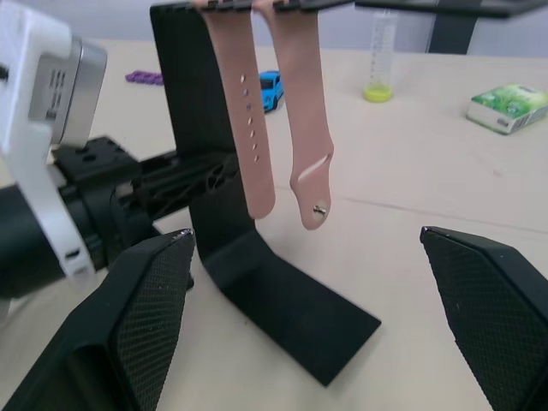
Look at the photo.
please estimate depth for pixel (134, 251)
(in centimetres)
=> 7.8 centimetres
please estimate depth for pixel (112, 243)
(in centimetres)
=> 14.7 centimetres
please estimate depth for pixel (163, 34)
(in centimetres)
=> 15.2 centimetres
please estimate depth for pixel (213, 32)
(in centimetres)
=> 12.5 centimetres
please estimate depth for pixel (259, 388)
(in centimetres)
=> 19.1 centimetres
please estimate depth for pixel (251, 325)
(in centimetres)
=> 22.1 centimetres
